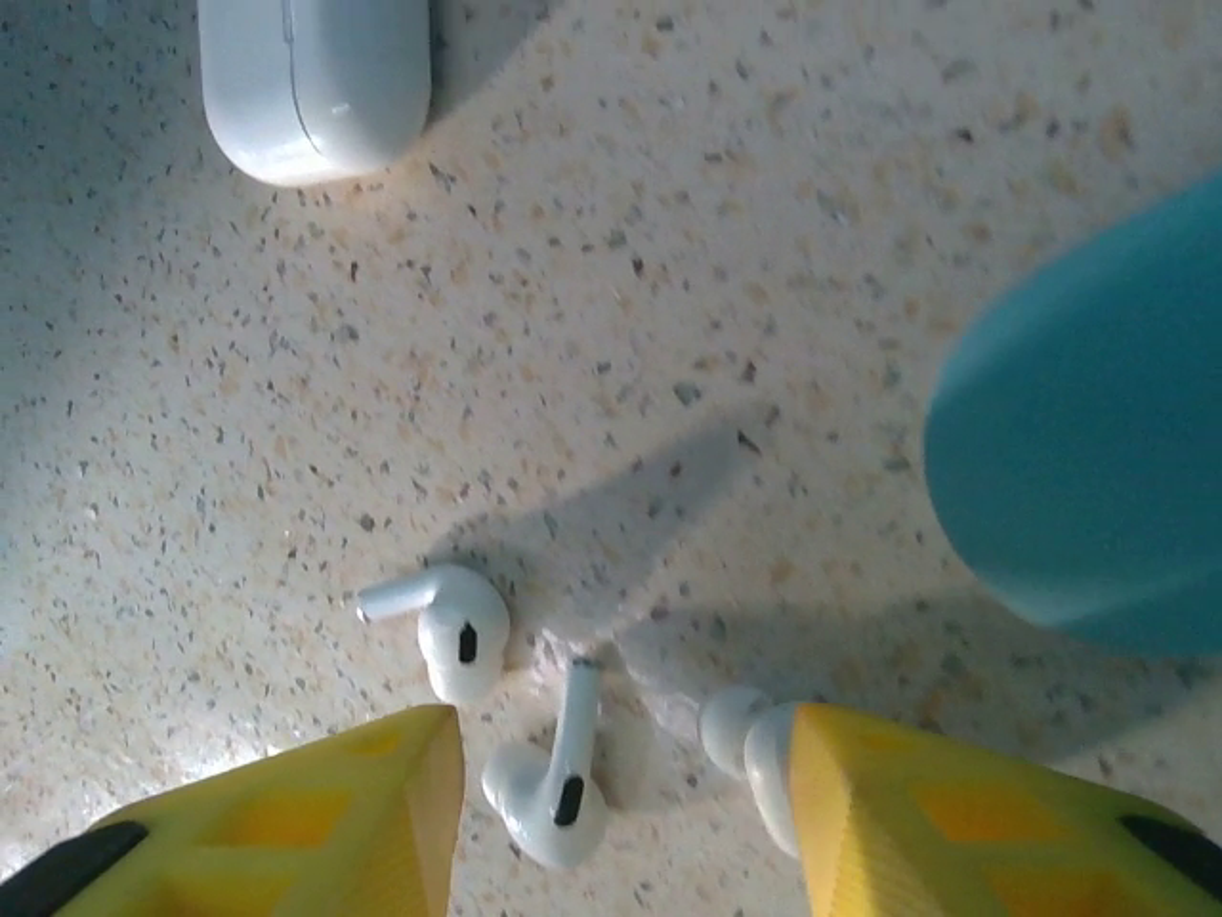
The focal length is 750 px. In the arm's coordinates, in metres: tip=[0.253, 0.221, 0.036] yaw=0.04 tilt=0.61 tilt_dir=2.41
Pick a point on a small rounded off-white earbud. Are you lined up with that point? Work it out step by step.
Small rounded off-white earbud: at (745, 726)
Going straight down, the gripper lands at: (699, 679)
Error right in the image ≈ 0.007 m
Error up in the image ≈ -0.006 m
Image right, in the arm's axes = (cos(yaw), sin(yaw)) = (cos(0.04), sin(0.04)) = (0.999, 0.040)
Image up, in the arm's axes = (-sin(yaw), cos(yaw)) = (-0.040, 0.999)
Move = error right · image right + error up · image up = 0.007 · (0.999, 0.040) + (-0.006) · (-0.040, 0.999) = (0.007, -0.006) m
Target = tip + move = (0.253, 0.221) + (0.007, -0.006) = (0.260, 0.215) m
Distance to move = √(0.007² + (-0.006)²) = 0.009 m
Lined up (within 0.02 m)? 0.009 < 0.02, so yes
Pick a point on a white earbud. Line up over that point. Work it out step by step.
White earbud: at (464, 619)
Going straight down, the gripper lands at: (699, 679)
Error right in the image ≈ -0.035 m
Error up in the image ≈ 0.009 m
Image right, in the arm's axes = (cos(yaw), sin(yaw)) = (cos(0.04), sin(0.04)) = (0.999, 0.040)
Image up, in the arm's axes = (-sin(yaw), cos(yaw)) = (-0.040, 0.999)
Move = error right · image right + error up · image up = -0.035 · (0.999, 0.040) + 0.009 · (-0.040, 0.999) = (-0.035, 0.008) m
Target = tip + move = (0.253, 0.221) + (-0.035, 0.008) = (0.218, 0.229) m
Distance to move = √((-0.035)² + 0.008²) = 0.036 m
Lined up before the move (within 0.02 m)? 0.036 ≥ 0.02, so no
